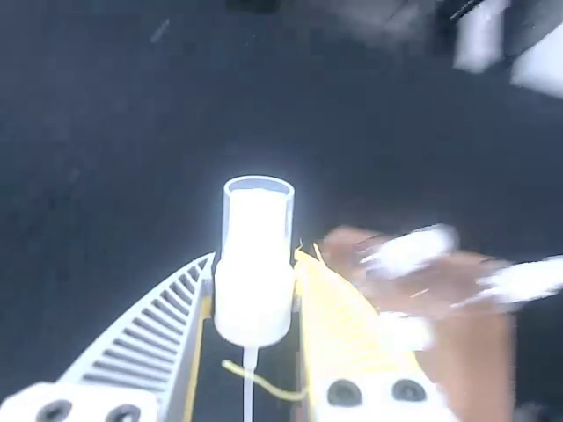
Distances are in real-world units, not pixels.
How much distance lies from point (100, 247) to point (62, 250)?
0.098ft

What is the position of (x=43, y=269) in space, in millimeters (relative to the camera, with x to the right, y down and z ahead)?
(-187, 52, 331)

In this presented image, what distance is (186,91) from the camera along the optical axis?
0.408 m

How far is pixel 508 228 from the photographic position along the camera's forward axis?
0.418 metres

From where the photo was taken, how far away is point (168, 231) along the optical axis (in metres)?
0.356

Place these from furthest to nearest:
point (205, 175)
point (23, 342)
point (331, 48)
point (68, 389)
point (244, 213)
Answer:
point (331, 48) > point (205, 175) > point (23, 342) > point (244, 213) > point (68, 389)

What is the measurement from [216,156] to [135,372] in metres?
0.317

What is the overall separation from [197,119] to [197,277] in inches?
11.95

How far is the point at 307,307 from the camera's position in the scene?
0.350 ft

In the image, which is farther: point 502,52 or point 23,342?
point 502,52

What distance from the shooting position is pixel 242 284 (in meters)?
0.115

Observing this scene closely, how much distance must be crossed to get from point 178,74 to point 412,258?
0.967 ft

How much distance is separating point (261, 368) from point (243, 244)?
9.90 inches

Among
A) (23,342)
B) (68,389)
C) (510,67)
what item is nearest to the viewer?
(68,389)

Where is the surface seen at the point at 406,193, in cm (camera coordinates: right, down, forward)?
(13.8, -1.2, 40.8)

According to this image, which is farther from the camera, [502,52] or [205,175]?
[502,52]

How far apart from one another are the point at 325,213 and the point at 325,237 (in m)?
0.024

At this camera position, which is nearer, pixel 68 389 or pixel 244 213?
pixel 68 389

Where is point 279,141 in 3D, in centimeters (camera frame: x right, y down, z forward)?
(0.8, -6.5, 40.4)

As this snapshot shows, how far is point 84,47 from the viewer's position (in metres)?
0.408

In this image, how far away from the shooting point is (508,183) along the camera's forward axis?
0.436m

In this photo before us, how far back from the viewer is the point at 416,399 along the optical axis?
7.7cm

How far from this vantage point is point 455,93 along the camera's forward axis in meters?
0.463
